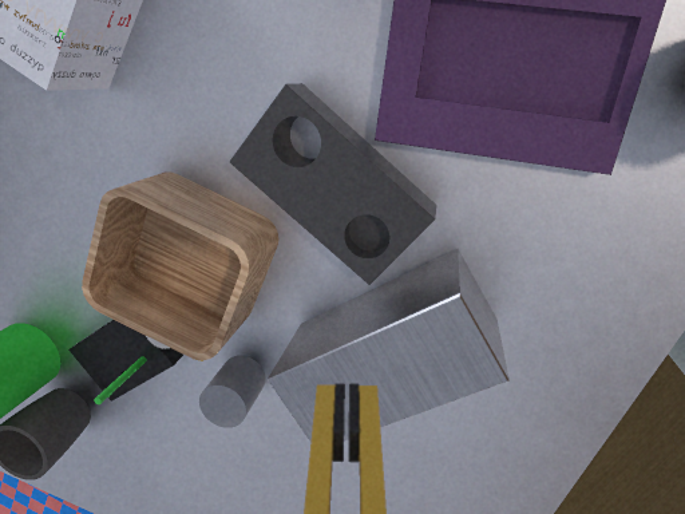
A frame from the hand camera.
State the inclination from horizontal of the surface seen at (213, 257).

About 0°.

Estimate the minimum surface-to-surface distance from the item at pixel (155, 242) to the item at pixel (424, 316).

About 32 mm.

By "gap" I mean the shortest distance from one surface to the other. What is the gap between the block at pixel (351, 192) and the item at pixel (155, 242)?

About 23 mm.

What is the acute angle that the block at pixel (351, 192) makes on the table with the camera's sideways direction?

About 40°.

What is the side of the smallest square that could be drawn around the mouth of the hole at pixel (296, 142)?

About 25 mm.

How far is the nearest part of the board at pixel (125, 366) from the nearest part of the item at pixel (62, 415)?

About 34 mm.

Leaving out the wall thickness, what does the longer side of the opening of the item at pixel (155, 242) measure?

About 77 mm.

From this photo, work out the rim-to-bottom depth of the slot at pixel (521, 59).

About 7 mm.

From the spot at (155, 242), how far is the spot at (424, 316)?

About 178 mm.

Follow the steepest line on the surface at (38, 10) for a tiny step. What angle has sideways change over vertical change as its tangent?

About 90°.

